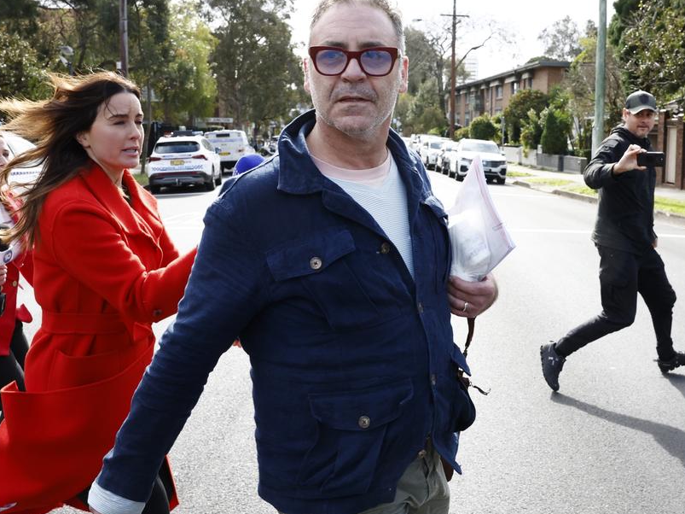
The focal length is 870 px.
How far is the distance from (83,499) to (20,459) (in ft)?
0.88

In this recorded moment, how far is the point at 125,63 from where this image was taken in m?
29.5

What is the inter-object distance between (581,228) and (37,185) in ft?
49.4

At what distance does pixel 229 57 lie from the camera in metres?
64.8

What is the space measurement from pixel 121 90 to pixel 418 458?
1.64 meters

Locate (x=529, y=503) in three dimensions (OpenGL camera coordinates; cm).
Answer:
(89, -117, -417)

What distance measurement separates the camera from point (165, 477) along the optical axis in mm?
2900

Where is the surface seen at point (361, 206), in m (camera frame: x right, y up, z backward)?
(0.05, 0.12, -2.10)

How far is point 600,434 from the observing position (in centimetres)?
515

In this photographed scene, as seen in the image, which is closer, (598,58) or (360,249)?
(360,249)

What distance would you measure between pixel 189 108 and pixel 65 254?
59144 mm

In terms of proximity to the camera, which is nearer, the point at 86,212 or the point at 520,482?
the point at 86,212

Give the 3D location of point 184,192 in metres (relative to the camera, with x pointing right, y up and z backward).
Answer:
(-4.87, 1.99, -26.82)

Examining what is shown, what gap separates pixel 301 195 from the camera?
6.69 feet

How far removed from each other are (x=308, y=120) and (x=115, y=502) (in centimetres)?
110

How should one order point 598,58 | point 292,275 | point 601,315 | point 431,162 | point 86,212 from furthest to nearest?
point 431,162 → point 598,58 → point 601,315 → point 86,212 → point 292,275

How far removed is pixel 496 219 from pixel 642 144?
418 cm

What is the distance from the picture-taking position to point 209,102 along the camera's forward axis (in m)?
64.6

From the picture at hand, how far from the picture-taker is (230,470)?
4.60 meters

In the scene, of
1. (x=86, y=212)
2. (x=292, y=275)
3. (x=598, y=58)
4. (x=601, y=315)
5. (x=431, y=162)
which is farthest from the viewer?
(x=431, y=162)

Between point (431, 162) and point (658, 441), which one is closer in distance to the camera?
point (658, 441)

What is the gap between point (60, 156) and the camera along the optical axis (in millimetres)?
2892

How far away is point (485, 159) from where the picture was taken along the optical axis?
34.4 meters
